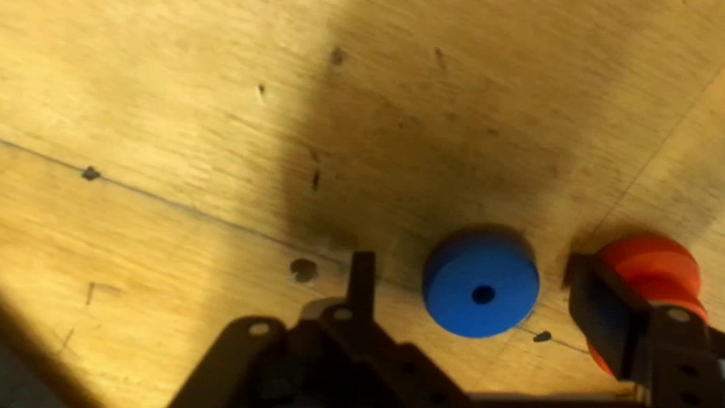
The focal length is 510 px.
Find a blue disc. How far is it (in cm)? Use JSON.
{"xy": [481, 277], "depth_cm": 15.2}
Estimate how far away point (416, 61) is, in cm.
13.3
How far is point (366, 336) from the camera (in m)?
0.112
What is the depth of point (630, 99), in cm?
14.0
